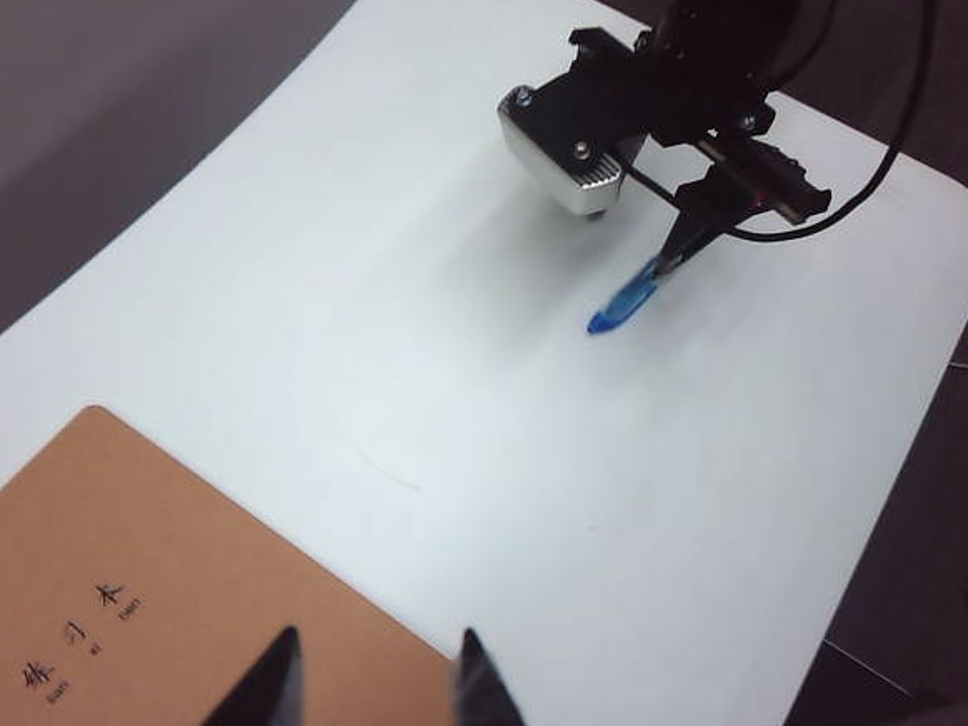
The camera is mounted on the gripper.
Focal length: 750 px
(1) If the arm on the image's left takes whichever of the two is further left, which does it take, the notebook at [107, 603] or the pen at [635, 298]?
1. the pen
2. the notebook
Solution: 2.
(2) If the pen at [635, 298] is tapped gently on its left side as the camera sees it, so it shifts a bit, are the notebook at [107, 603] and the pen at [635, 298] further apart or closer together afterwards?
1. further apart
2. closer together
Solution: 1.
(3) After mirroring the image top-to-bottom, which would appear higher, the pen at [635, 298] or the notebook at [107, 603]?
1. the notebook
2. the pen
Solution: 1.
